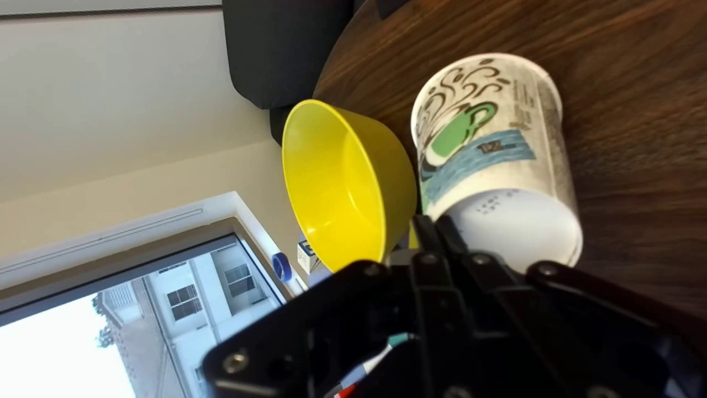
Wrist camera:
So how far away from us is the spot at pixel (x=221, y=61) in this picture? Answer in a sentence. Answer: The camera's distance to the spot at pixel (x=221, y=61) comes out to 152.2 centimetres.
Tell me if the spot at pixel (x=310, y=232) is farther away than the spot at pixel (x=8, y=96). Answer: No
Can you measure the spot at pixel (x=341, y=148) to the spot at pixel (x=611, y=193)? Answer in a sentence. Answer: The spot at pixel (x=341, y=148) and the spot at pixel (x=611, y=193) sit about 27.0 centimetres from each other.
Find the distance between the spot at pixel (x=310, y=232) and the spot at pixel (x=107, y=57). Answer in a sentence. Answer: The spot at pixel (x=310, y=232) and the spot at pixel (x=107, y=57) are 122.2 centimetres apart.
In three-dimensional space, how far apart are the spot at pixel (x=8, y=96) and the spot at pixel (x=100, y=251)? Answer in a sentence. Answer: Measured in 3D, the distance from the spot at pixel (x=8, y=96) to the spot at pixel (x=100, y=251) is 53.9 centimetres.
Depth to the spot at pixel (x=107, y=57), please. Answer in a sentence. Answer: The z-distance from the camera to the spot at pixel (x=107, y=57) is 128.1 centimetres.
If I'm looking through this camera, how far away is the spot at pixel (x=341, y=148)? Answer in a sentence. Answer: Seen from the camera, the spot at pixel (x=341, y=148) lies at a depth of 44.3 centimetres.
